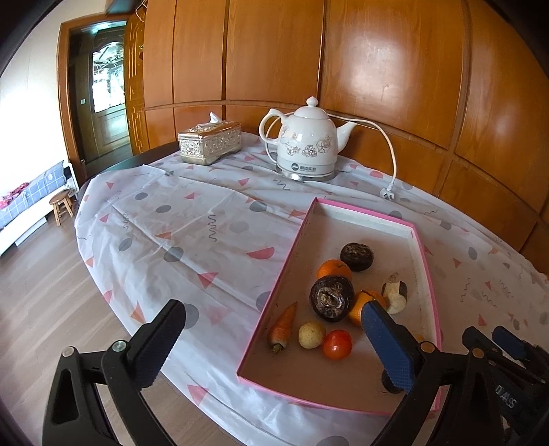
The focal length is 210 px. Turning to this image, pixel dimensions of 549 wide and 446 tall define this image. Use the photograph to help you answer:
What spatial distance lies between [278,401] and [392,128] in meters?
0.608

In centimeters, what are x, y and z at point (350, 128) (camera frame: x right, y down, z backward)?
(18.5, -26.4, -43.1)

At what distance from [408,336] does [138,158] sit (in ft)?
2.865

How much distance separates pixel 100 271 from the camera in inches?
10.12

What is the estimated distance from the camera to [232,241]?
30.8 cm

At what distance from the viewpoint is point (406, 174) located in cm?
47.2

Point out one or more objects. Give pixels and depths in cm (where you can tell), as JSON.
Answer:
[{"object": "dark round fruit", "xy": [332, 297], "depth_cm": 19.3}, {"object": "pink-edged tray", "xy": [280, 285], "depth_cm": 22.4}, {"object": "orange", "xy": [359, 306]}]

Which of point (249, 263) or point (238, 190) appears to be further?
point (238, 190)

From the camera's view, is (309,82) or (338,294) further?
(309,82)

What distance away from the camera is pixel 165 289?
23.1cm

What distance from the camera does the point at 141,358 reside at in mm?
58

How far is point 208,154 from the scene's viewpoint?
537 millimetres

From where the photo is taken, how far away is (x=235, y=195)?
0.399 meters

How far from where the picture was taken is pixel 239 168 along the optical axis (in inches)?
20.03

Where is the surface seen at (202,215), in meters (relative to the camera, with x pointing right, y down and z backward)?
(-0.124, -0.040, -0.357)

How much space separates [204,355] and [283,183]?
37.1 centimetres

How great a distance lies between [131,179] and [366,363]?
655 millimetres

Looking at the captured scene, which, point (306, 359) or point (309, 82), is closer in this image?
point (306, 359)
